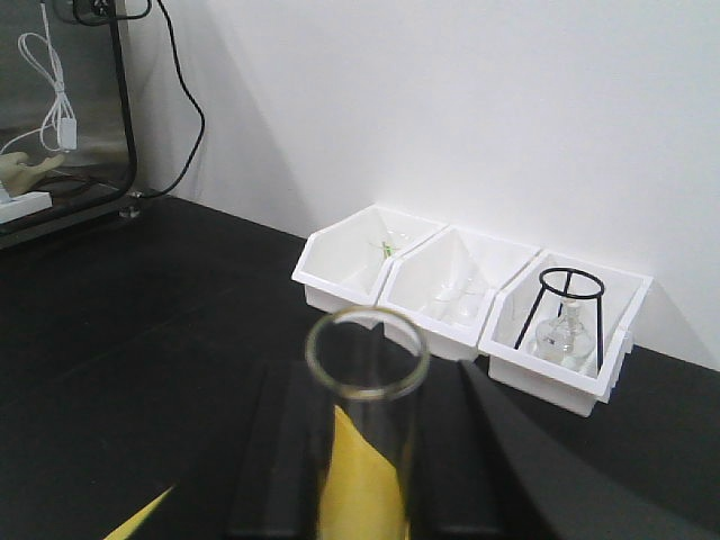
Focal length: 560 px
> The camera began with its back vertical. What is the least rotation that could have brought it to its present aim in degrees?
27
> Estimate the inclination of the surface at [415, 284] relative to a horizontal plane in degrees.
85
